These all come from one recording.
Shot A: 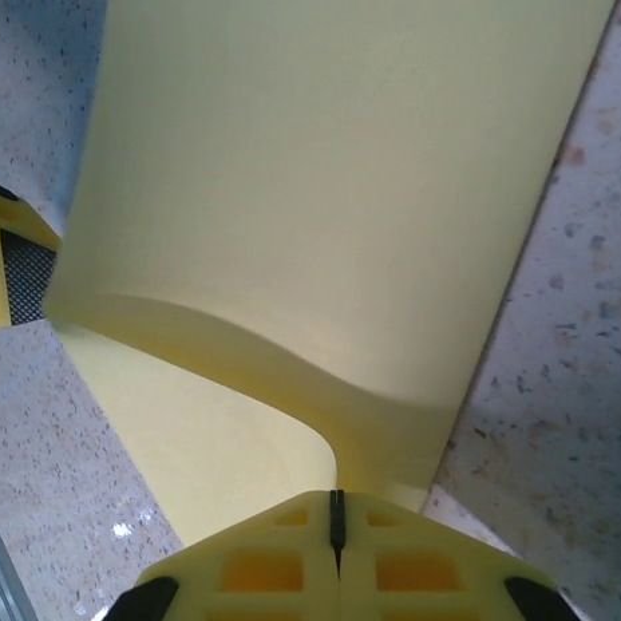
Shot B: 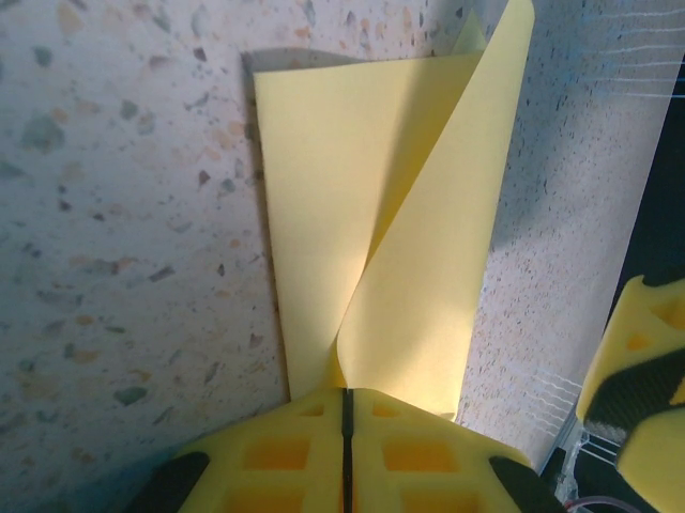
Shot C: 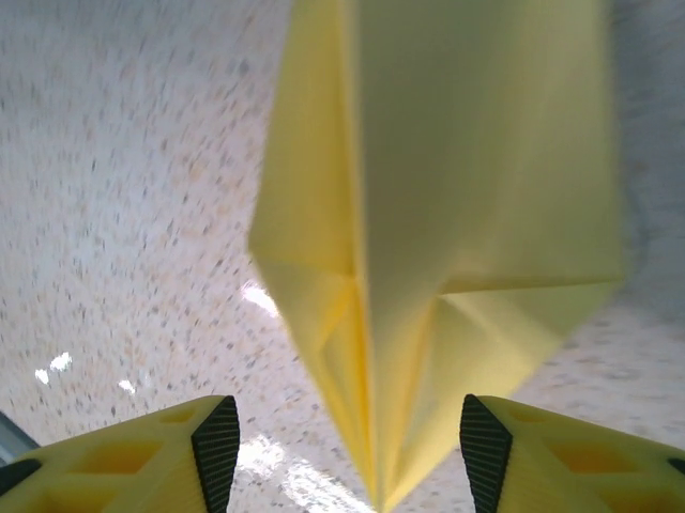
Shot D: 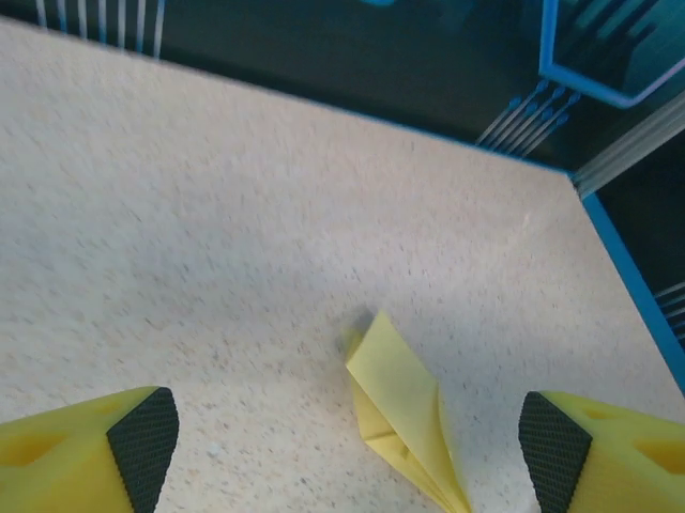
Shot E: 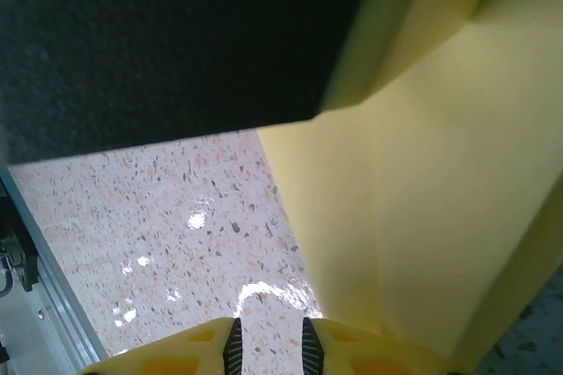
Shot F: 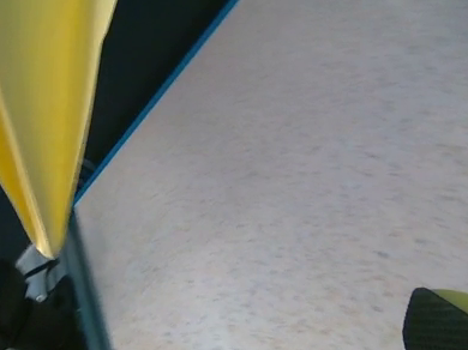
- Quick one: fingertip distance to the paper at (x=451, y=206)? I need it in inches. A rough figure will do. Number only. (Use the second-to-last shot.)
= 2
